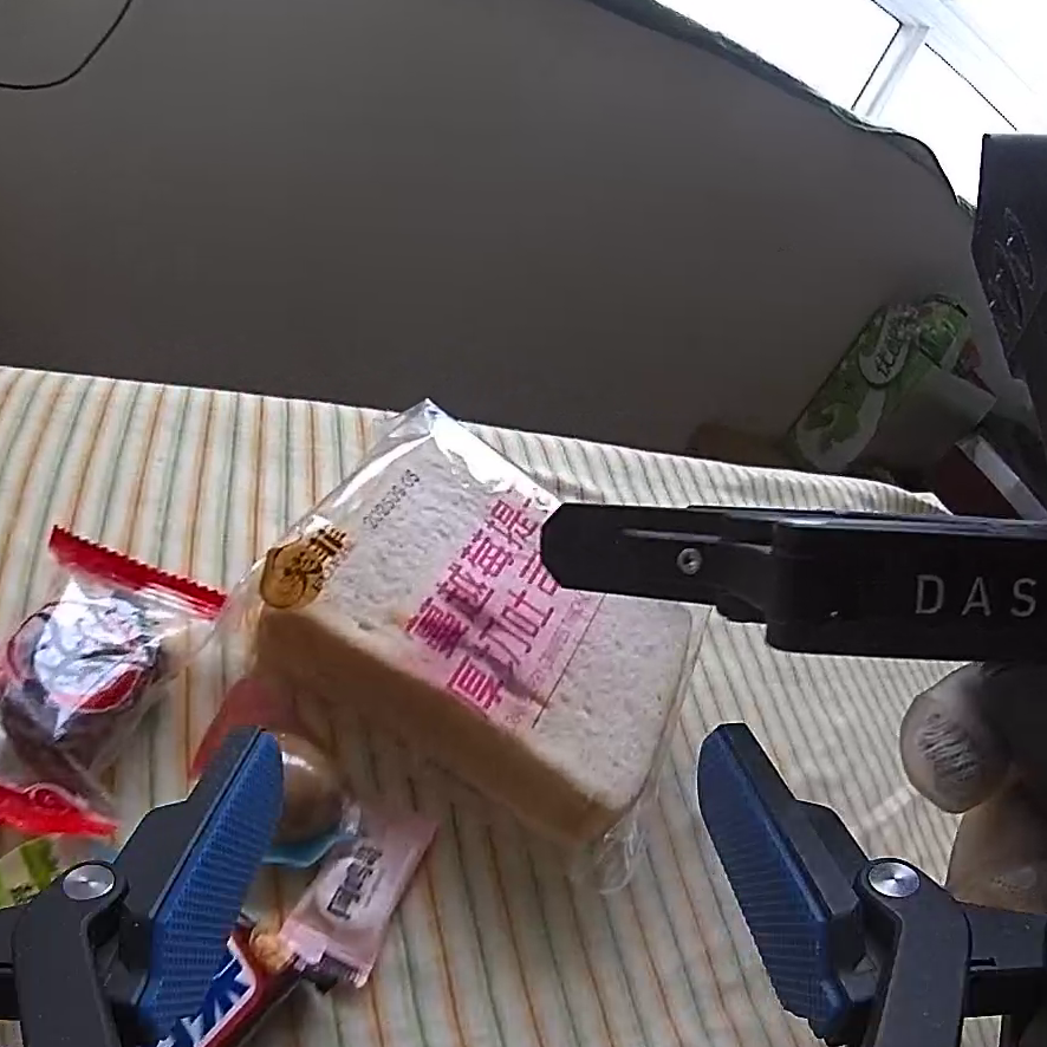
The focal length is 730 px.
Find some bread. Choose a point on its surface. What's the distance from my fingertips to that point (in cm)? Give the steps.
Where the fingertips would meet: pixel (488, 733), depth ≈ 13.1 cm
Bread: pixel (566, 737), depth ≈ 17.2 cm
Ahead = object depth - fingertip depth = 17.2 - 13.1 = 4.1 cm
Right of the fingertips ≈ 1.9 cm
Down from the fingertips ≈ 1.2 cm
Straight-line distance = √(ahead² + right² + down²) = √(4.1² + 1.9² + 1.2²) = 4.7 cm
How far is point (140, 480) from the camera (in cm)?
21.0
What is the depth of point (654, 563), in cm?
14.1
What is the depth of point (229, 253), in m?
0.571
